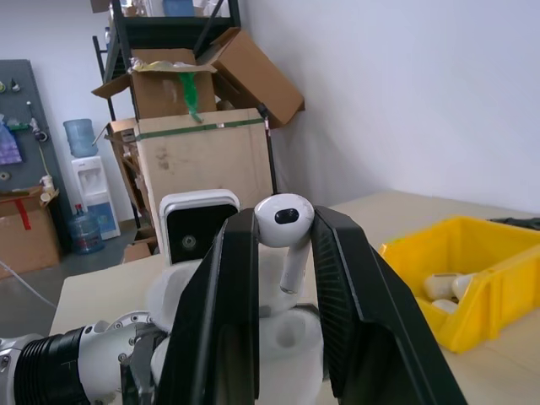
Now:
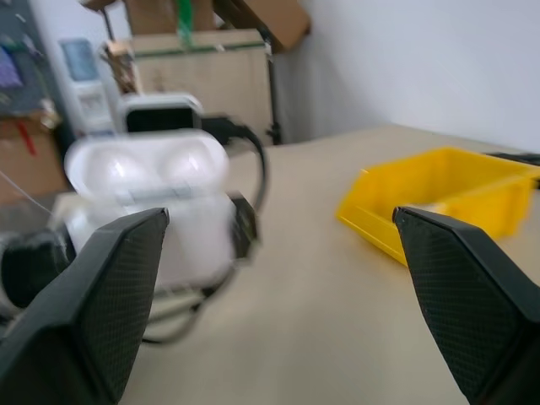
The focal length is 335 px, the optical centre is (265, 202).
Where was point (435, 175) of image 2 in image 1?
[452, 244]
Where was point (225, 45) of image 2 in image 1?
[227, 124]
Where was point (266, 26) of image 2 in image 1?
[264, 105]
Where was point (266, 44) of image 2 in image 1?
[265, 121]
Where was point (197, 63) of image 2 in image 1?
[200, 140]
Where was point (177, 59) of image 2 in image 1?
[181, 137]
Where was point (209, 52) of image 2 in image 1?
[211, 130]
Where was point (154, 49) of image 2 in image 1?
[159, 129]
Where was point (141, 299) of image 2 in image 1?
on the gripper
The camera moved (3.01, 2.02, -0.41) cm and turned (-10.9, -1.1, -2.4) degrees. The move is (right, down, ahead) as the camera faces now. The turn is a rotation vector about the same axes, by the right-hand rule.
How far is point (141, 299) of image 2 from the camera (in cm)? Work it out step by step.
Same point in image 1: it moves with the camera, so can't triangulate
Depth by eye ≈ 8.1 cm
